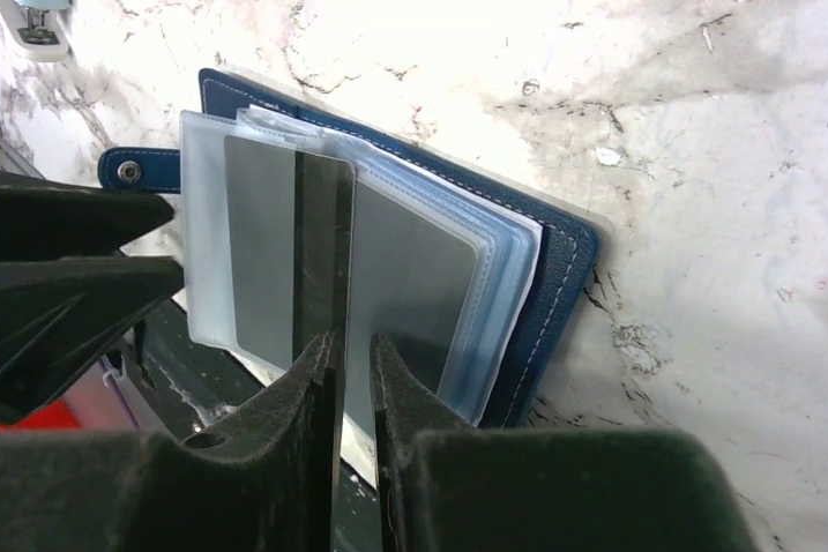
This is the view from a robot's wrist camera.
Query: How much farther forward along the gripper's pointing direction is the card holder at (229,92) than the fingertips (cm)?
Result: 9.4
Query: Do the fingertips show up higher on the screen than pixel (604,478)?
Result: yes
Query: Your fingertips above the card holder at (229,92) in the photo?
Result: no
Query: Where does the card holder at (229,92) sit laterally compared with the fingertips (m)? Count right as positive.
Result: -0.049
